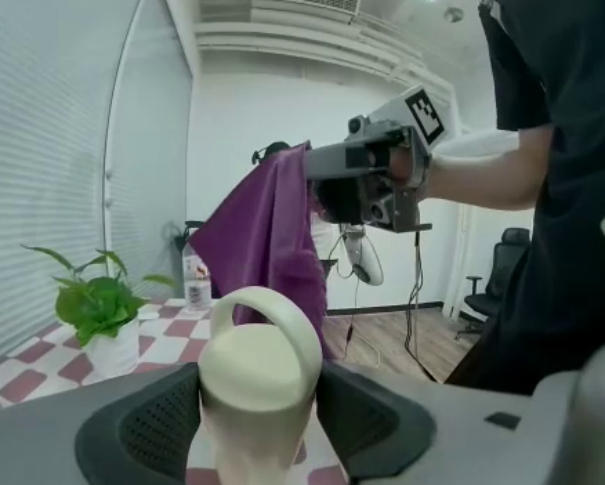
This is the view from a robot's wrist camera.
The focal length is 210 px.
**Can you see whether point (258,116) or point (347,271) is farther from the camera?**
Probably point (347,271).

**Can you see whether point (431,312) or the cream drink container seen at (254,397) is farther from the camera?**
Probably point (431,312).

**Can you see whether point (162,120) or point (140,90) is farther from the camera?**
Probably point (162,120).

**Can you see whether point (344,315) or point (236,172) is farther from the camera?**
Probably point (344,315).

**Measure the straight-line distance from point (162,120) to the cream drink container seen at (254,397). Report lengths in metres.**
I get 1.49 meters.

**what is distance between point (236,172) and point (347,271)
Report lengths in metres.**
My estimate is 1.59 meters.

